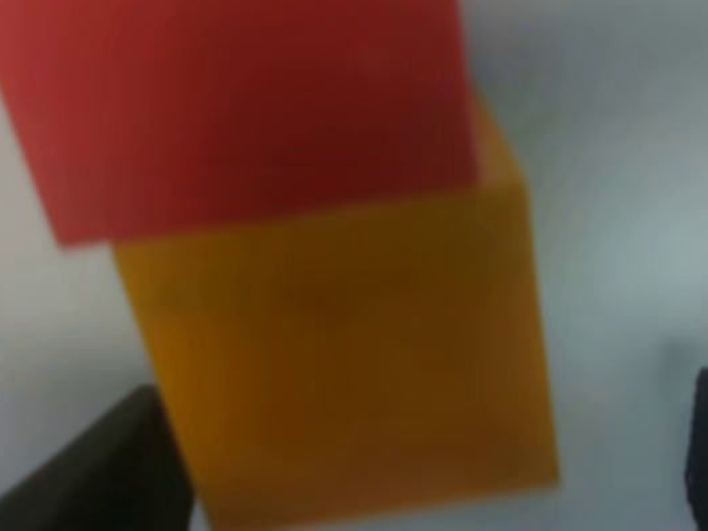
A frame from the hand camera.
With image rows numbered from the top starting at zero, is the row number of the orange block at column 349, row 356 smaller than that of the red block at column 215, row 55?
no

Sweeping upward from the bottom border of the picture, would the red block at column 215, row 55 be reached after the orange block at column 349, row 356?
yes

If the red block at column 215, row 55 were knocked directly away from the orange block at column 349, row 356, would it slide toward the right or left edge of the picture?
left

